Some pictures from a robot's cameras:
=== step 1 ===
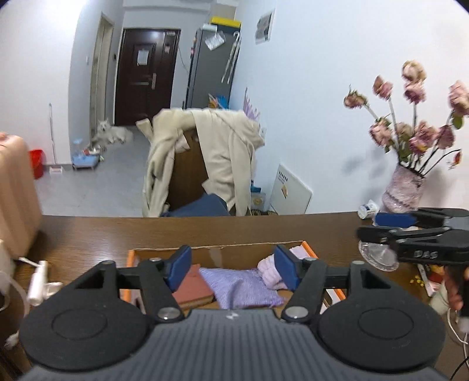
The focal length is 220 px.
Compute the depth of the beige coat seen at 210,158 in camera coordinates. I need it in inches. 39.0
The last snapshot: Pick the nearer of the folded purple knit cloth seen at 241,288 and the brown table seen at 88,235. folded purple knit cloth
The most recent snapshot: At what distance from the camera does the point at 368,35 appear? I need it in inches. 25.6
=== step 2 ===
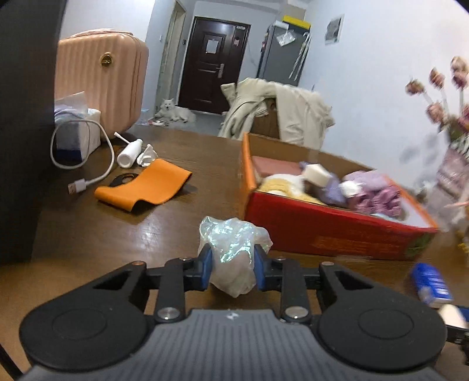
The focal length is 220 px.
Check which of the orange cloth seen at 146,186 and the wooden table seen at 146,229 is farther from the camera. orange cloth
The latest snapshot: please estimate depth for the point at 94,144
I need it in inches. 14.0
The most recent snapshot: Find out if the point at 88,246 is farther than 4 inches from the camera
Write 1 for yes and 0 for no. 1
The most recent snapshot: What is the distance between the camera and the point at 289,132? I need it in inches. 40.7
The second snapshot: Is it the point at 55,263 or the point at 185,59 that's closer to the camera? point at 55,263
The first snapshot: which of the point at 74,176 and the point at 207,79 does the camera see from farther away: point at 207,79
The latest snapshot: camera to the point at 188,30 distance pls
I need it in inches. 133.1
